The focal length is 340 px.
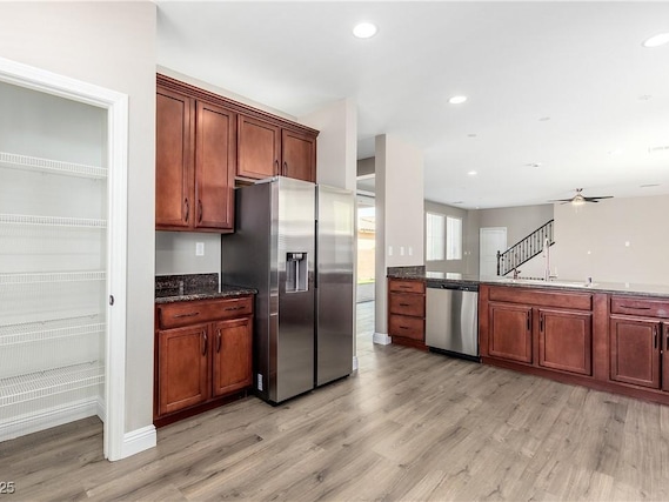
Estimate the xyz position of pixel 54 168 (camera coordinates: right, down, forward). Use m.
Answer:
(-1.76, -0.52, 2.12)

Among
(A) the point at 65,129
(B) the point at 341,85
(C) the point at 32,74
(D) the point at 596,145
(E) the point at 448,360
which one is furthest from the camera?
(D) the point at 596,145

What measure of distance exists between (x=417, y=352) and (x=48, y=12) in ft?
14.6

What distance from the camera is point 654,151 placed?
5453 mm

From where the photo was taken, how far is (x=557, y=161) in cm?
613

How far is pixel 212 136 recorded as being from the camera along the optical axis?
113 inches

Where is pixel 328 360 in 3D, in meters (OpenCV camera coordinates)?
(-0.06, 1.02, 3.20)

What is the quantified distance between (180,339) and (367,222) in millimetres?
6202

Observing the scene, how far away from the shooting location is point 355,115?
375cm

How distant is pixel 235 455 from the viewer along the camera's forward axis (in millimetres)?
2103

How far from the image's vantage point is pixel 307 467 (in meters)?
2.01

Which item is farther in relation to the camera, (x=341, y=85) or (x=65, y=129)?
(x=341, y=85)

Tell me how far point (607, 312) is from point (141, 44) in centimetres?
424

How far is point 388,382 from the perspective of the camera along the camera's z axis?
3337 millimetres

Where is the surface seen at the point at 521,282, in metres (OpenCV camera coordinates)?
(2.00, 0.34, 3.75)

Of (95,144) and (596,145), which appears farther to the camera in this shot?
(596,145)

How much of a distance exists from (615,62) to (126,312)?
165 inches

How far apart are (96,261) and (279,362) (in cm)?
163

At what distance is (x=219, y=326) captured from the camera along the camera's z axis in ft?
8.77

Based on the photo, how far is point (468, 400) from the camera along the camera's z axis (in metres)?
2.96

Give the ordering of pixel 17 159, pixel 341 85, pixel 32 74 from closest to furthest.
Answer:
pixel 32 74
pixel 17 159
pixel 341 85

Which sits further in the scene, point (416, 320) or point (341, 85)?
point (416, 320)

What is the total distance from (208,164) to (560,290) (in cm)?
347
